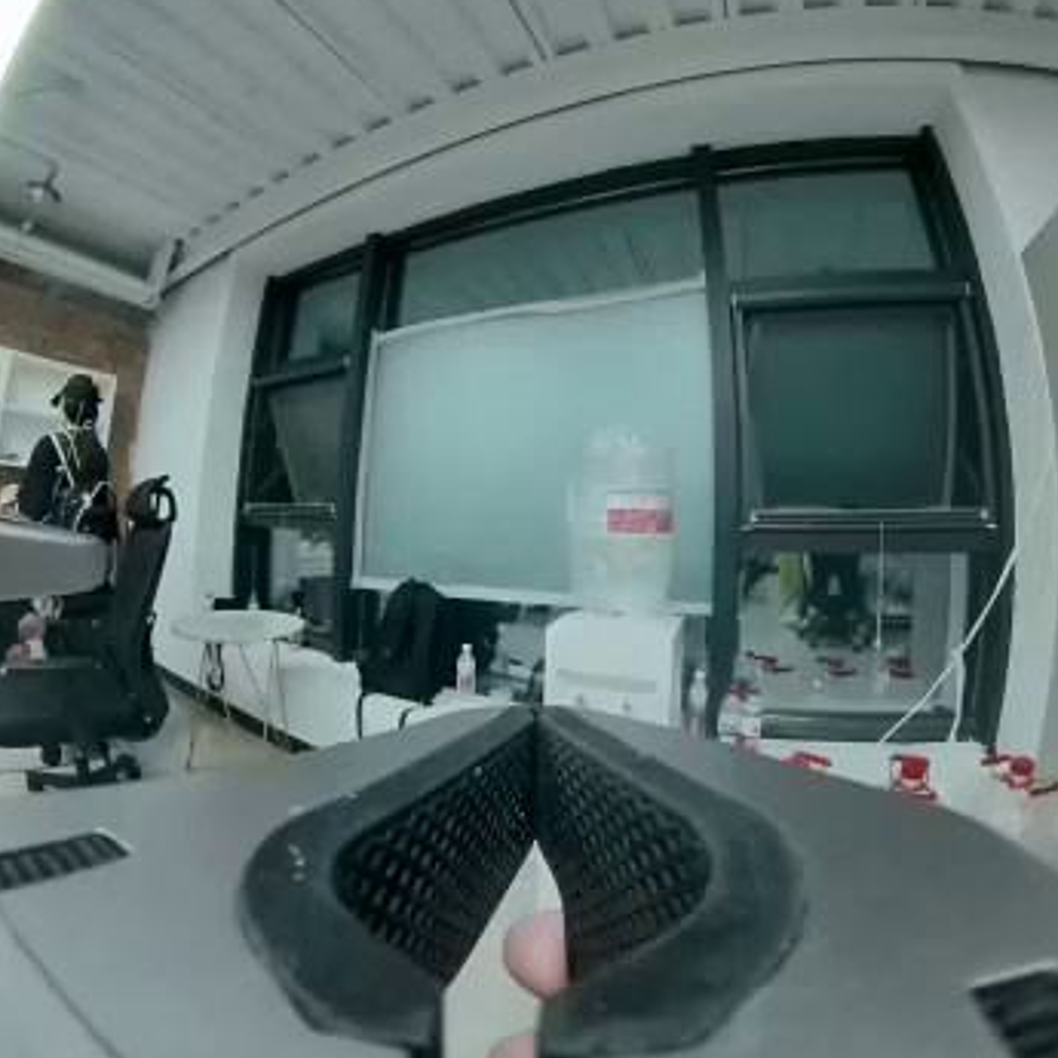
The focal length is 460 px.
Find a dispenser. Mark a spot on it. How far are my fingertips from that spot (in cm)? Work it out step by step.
Where the fingertips would meet: at (509, 696), depth ≈ 10.7 cm
Dispenser: at (614, 657), depth ≈ 100.2 cm
Ahead = object depth - fingertip depth = 100.2 - 10.7 = 89.5 cm
Right of the fingertips ≈ 18.0 cm
Down from the fingertips ≈ 35.3 cm
Total distance = √(ahead² + right² + down²) = √(89.5² + 18.0² + 35.3²) = 97.9 cm
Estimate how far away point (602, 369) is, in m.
1.772
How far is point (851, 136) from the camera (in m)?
1.386
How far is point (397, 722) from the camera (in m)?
1.551
